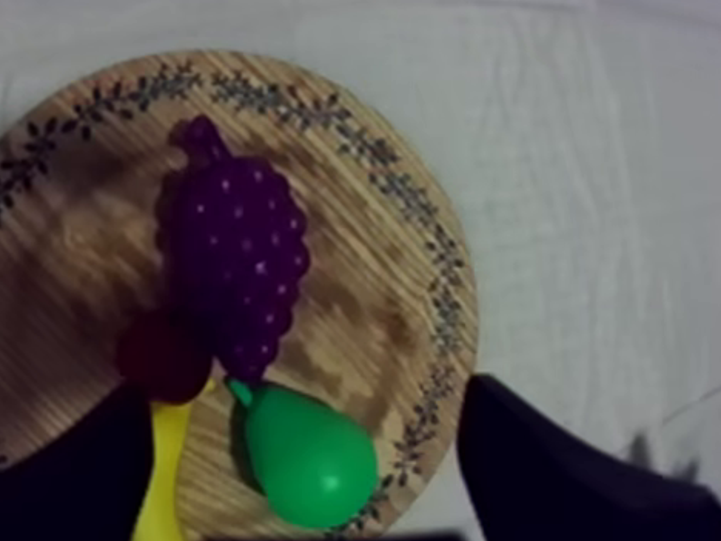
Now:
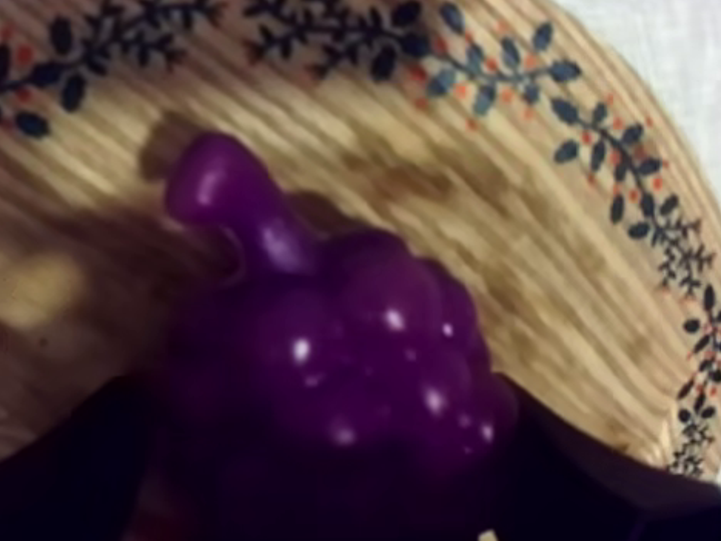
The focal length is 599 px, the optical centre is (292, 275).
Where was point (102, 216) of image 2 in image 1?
[148, 156]
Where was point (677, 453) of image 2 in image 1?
[437, 329]
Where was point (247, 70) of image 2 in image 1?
[210, 106]
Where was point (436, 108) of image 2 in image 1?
[283, 127]
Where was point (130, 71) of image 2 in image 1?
[167, 100]
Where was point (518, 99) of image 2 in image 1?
[320, 125]
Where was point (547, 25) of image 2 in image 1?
[334, 94]
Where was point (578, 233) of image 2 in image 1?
[352, 187]
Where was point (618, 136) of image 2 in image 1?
[371, 144]
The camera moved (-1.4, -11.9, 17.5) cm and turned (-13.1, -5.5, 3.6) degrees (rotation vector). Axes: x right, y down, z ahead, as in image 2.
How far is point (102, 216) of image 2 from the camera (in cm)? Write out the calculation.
Same point in image 1: (148, 156)
Lens distortion: too large to triangulate
Depth by eye: about 12.6 cm
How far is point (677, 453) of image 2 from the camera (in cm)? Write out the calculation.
Same point in image 1: (437, 329)
Lens distortion: too large to triangulate
Depth by eye: about 17.4 cm
